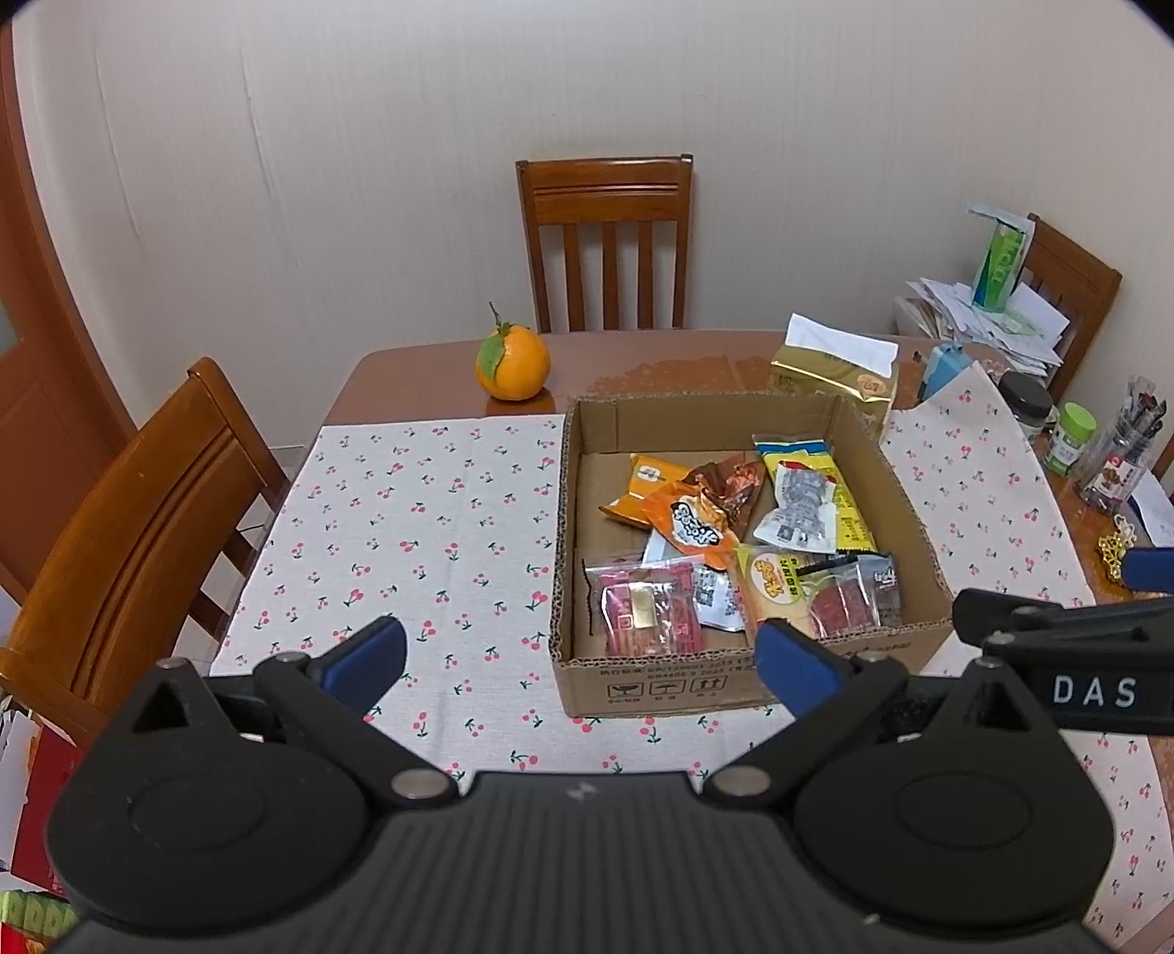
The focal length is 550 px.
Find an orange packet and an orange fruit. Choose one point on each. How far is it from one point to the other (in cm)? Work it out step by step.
Orange packet: pixel (690, 517), depth ≈ 39.3 cm
Orange fruit: pixel (512, 365), depth ≈ 54.8 cm
Difference in the image plane ≈ 21.1 cm
Depth difference = 54.8 − 39.3 = 15.5 cm
Straight-line distance = √(difference in the image plane² + depth difference²) = √(21.1² + 15.5²) = 26.2 cm
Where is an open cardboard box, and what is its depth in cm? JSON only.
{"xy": [705, 414], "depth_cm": 47.0}
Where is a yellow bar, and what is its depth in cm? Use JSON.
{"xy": [844, 506], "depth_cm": 40.9}
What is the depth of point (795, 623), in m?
0.33
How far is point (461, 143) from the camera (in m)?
1.03
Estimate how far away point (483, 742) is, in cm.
32.4
